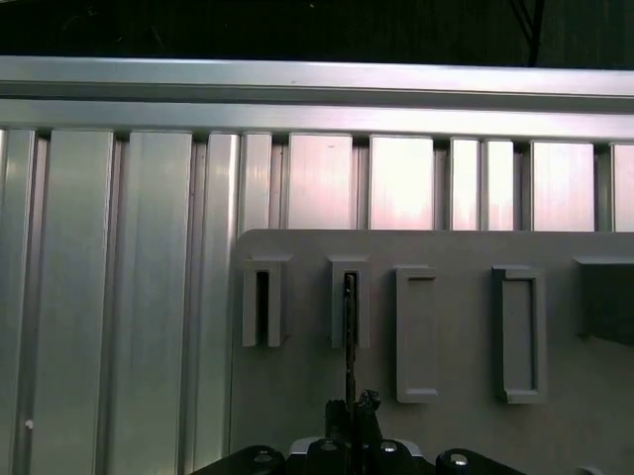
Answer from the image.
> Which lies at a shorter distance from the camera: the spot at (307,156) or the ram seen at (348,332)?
The ram seen at (348,332).
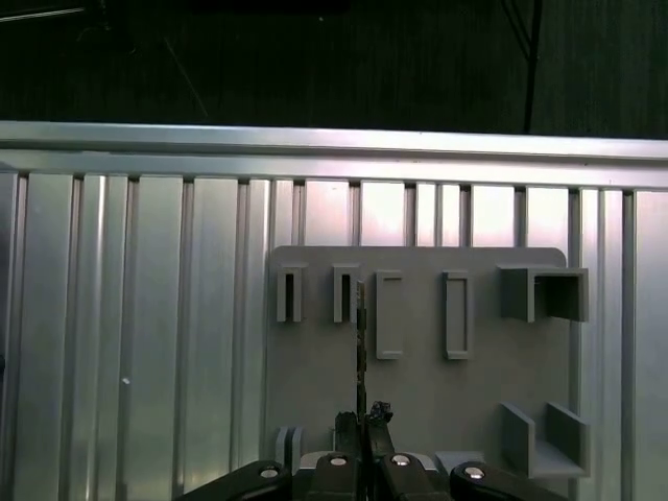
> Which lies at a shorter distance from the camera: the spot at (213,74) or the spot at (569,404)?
The spot at (569,404).
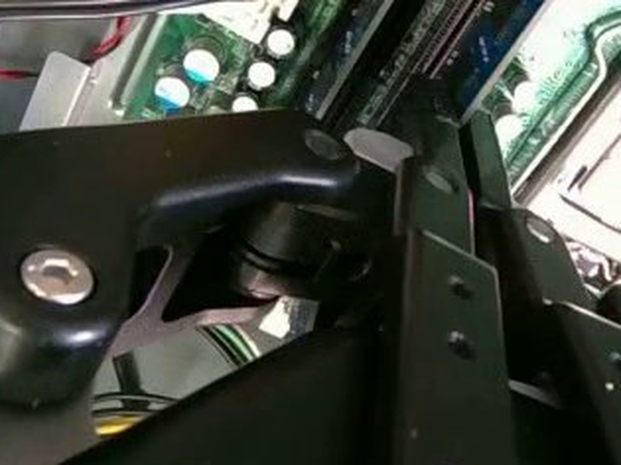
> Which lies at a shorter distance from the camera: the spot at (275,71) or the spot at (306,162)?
The spot at (306,162).
